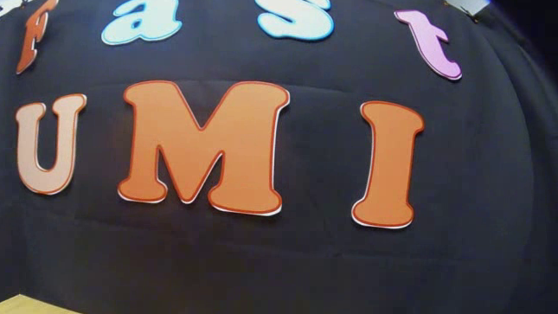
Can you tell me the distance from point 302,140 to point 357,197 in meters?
0.181

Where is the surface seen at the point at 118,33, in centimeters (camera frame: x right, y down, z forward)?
(-37.6, -41.3, 60.5)

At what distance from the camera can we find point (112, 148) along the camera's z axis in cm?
56.0

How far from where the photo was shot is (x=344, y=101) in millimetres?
621

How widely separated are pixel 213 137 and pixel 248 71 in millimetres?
196

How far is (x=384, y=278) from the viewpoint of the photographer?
1.908 feet

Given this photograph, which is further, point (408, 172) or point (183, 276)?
point (408, 172)

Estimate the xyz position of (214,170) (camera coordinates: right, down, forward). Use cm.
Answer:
(-13.4, 3.3, 57.4)

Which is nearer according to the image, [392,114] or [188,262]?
[188,262]

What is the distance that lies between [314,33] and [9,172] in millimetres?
958

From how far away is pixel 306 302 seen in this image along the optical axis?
1.830ft

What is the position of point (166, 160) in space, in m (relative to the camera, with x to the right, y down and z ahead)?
(-0.240, 0.004, 0.566)

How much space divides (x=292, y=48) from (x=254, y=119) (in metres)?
0.231

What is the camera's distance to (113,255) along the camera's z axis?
52.7 centimetres

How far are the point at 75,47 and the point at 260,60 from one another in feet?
1.694

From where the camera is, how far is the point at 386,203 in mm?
599

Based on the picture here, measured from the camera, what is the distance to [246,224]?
1.858 feet

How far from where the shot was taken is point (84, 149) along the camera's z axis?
55.3cm

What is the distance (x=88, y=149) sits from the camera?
0.554 meters

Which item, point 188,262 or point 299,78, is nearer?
point 188,262

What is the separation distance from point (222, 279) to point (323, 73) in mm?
580
